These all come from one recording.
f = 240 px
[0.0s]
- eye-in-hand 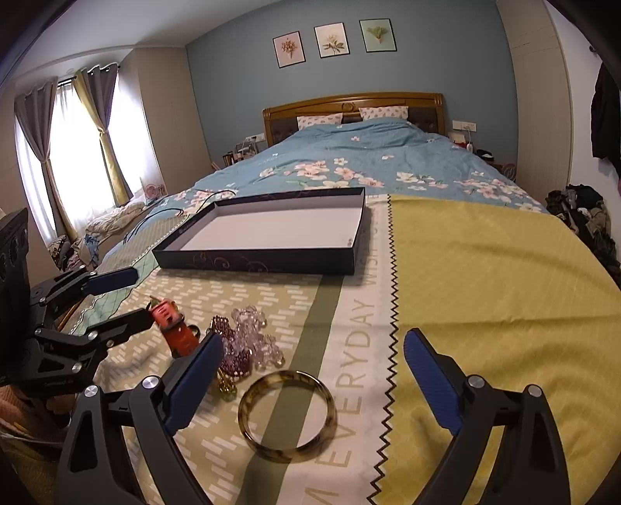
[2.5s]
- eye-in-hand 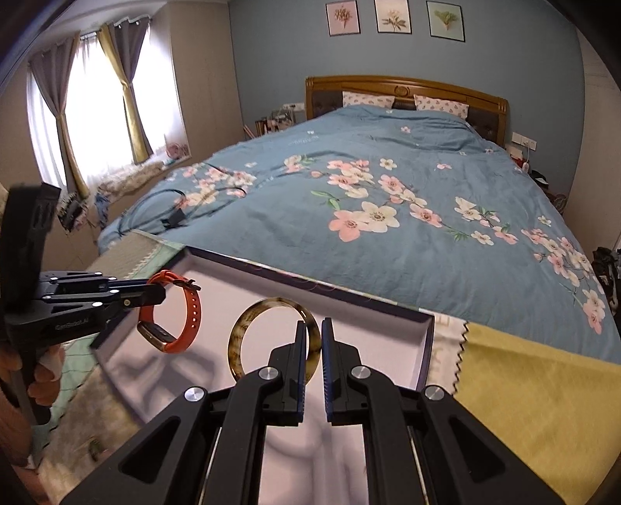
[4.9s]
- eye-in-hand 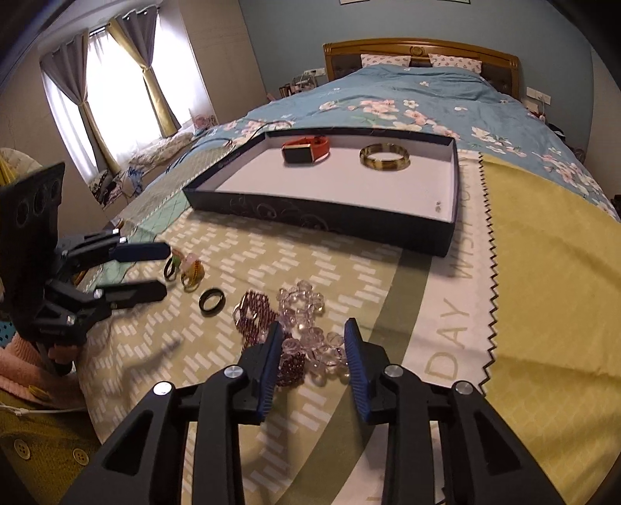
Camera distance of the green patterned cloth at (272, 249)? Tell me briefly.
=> Its depth is about 193 millimeters.
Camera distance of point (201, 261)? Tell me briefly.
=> Point (201, 261) sits about 203 millimeters away.
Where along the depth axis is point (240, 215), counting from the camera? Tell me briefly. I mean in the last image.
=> Depth: 237 millimeters.
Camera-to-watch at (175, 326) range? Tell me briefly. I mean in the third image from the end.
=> 144 millimeters or so.
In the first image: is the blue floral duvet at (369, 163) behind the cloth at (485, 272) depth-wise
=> Yes.
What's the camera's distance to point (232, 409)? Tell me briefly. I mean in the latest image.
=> Maybe 63 millimeters.
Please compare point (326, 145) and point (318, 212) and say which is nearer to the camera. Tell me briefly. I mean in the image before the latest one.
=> Should be point (318, 212).
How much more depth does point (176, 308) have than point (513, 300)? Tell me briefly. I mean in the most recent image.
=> Roughly 56 millimeters farther from the camera.
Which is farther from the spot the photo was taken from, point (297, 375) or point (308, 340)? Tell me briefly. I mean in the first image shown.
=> Point (308, 340) is the farther one.
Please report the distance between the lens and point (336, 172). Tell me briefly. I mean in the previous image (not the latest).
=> The camera is 591 millimeters from point (336, 172).
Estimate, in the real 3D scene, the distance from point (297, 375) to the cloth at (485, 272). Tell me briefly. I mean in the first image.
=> It's about 204 millimeters.
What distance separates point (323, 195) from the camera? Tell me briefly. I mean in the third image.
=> 228 millimeters, roughly.
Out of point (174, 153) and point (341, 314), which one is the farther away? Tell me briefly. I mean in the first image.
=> point (174, 153)
